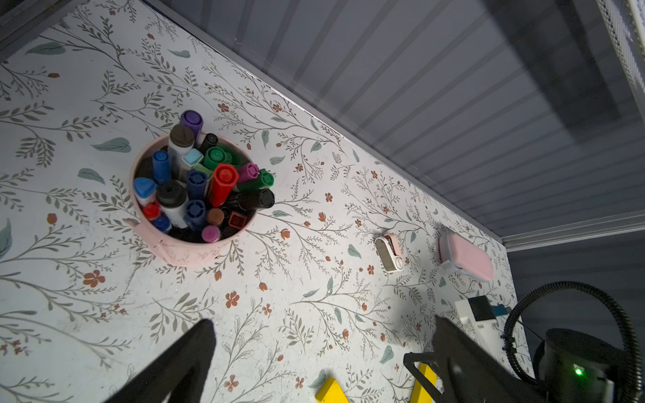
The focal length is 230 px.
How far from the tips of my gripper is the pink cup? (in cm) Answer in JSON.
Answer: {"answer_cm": 13.7}
